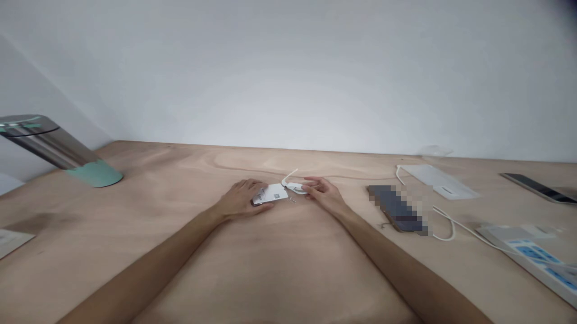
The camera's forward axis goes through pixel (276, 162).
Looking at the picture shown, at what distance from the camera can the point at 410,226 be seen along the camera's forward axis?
0.339 m

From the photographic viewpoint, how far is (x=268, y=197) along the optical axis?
0.364 meters

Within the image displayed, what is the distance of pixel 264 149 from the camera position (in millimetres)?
598

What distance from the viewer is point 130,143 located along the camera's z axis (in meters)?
0.560

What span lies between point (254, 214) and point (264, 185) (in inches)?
4.09

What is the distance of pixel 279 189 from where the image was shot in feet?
1.279

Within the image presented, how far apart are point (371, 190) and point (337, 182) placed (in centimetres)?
10.5

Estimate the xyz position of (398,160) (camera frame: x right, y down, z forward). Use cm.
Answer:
(53.0, -1.4, 61.8)

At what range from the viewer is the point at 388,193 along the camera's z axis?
1.458 ft

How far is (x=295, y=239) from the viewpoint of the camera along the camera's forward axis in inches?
11.78

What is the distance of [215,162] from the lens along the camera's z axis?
49.4 centimetres

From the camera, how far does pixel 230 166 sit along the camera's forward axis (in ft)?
1.582

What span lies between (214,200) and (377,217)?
42.4 cm

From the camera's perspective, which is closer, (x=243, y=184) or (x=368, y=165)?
(x=243, y=184)

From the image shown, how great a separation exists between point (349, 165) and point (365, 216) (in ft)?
0.820

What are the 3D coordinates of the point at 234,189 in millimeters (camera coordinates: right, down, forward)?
(-105, 87, 351)

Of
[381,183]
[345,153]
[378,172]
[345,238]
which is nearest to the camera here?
[345,238]

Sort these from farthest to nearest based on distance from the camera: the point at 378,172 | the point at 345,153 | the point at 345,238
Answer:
the point at 345,153 > the point at 378,172 > the point at 345,238

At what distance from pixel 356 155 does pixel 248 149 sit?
474 mm

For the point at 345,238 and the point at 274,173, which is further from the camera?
the point at 274,173

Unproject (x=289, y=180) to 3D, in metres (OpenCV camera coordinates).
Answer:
(0.039, 0.073, 0.447)

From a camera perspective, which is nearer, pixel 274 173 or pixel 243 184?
pixel 243 184

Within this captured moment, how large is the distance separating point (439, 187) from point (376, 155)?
0.243 metres
